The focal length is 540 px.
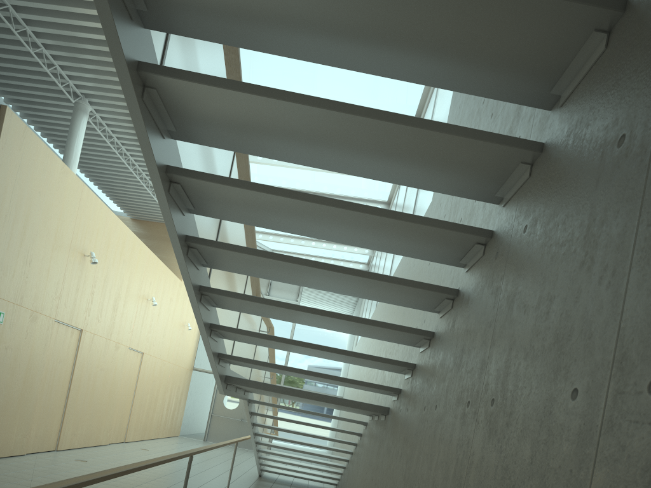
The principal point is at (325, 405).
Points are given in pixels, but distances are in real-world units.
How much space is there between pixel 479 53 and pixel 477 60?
38 mm

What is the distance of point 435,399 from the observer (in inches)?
118

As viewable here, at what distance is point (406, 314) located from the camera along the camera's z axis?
198 inches

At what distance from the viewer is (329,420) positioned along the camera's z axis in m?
16.7

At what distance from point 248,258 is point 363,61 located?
4.23 ft

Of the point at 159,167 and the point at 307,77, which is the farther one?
the point at 307,77

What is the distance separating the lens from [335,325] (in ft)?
12.0

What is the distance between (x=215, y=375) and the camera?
4.60m

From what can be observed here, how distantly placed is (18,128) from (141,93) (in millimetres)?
5517

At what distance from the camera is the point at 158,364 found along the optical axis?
13192mm

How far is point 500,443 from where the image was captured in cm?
182

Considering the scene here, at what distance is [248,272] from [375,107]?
611 centimetres

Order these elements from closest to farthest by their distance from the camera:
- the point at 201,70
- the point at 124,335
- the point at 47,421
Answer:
1. the point at 201,70
2. the point at 47,421
3. the point at 124,335

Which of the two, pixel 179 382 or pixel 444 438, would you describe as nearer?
pixel 444 438

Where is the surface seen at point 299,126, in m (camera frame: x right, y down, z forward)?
(-0.10, -1.10, 2.12)

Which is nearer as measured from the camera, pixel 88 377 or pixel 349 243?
pixel 349 243

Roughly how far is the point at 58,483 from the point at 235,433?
1447 cm

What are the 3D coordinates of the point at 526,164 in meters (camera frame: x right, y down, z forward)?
(0.77, -0.92, 2.07)

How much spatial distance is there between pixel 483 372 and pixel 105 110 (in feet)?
28.0

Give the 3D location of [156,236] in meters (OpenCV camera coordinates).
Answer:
(-4.33, -4.33, 13.80)

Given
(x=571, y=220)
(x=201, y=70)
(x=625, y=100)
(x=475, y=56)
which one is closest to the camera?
(x=625, y=100)

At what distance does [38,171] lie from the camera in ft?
22.4

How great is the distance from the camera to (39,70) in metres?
7.30
